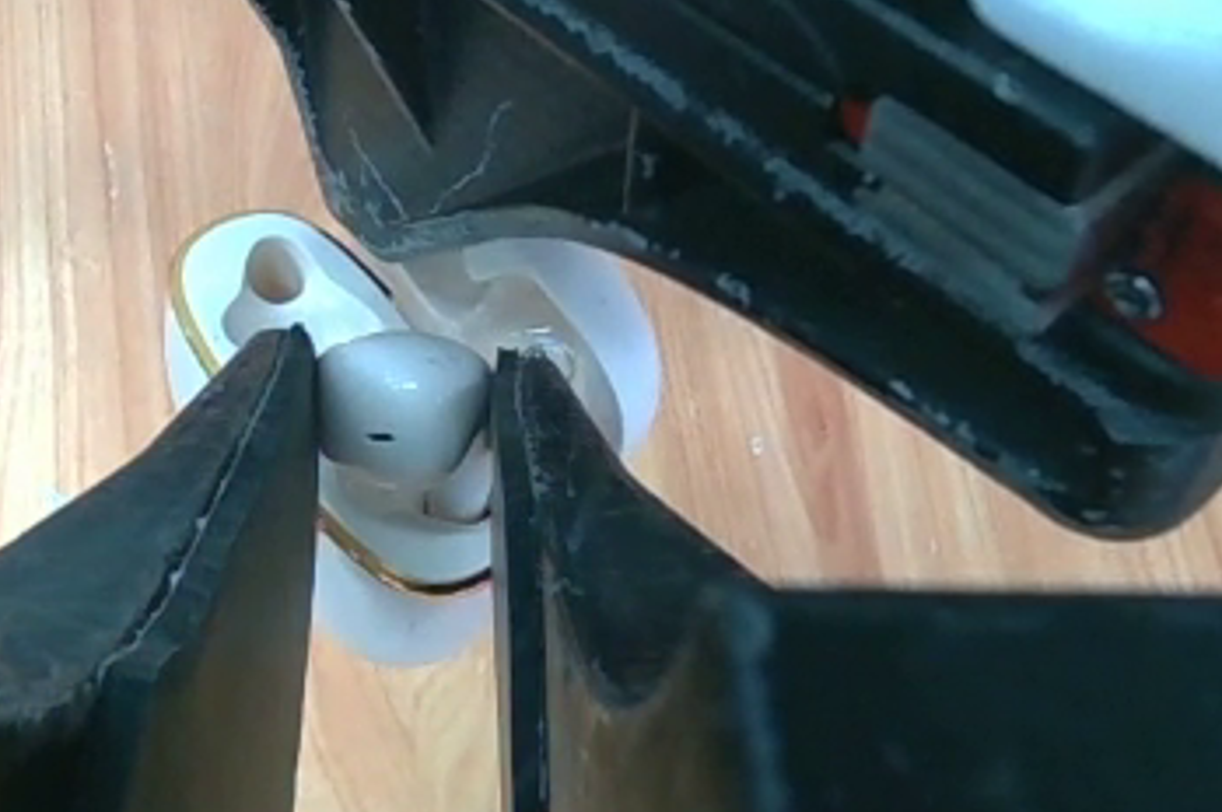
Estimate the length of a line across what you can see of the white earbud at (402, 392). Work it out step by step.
True span ≈ 1.5 cm
Edge pixels: (402, 334), (402, 484)
Span in pixels = 484 - 334 = 150 px
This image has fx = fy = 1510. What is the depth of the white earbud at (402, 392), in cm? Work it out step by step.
Depth = focal length × true span / span in pixels = 1510 × 1.5 / 150 = 15.1 cm
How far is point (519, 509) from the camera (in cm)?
10.5
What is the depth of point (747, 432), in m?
0.333
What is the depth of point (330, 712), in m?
0.307
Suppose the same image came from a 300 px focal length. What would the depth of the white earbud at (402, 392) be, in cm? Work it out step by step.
Depth = focal length × true span / span in pixels = 300 × 1.5 / 150 = 3.0 cm
